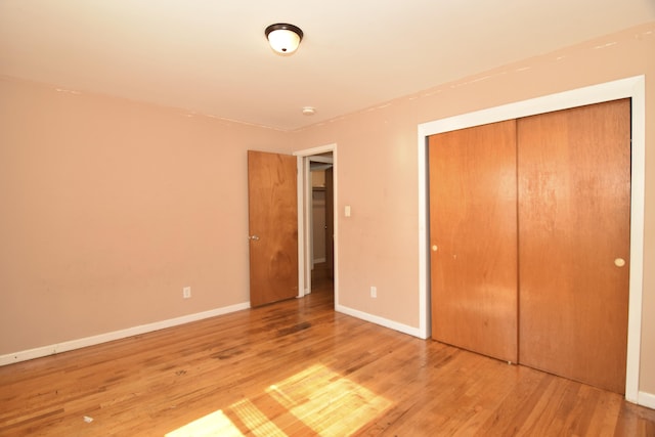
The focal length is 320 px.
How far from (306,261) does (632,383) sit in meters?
3.59

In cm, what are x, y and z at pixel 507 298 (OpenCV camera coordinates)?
(149, 66, 264)

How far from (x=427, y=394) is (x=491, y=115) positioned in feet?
7.33

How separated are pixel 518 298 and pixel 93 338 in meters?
3.91

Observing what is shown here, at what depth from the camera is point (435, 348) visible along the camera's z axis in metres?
2.95

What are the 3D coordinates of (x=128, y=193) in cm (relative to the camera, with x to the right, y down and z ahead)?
(-206, -25, 329)

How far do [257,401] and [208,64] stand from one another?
252cm

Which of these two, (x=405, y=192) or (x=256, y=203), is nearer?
(x=405, y=192)

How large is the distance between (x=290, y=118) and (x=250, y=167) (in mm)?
813

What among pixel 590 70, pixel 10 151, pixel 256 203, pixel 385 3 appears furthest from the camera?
pixel 256 203

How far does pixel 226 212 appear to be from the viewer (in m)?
4.03

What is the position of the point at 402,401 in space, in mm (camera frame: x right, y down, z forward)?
(507, 1234, 2146)

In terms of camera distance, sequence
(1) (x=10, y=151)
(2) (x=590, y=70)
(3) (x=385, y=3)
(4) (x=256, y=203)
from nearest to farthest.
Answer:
(3) (x=385, y=3), (2) (x=590, y=70), (1) (x=10, y=151), (4) (x=256, y=203)

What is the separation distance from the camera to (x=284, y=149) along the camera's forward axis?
461cm

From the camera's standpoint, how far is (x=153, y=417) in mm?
2025

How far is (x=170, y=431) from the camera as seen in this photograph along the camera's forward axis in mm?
1886

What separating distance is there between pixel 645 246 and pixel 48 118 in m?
4.71

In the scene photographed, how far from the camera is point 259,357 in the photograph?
2805mm

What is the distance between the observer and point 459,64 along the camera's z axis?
256 cm

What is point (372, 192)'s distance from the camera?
3.60 m

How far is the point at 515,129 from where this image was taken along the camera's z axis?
2564 millimetres

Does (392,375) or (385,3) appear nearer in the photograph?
(385,3)
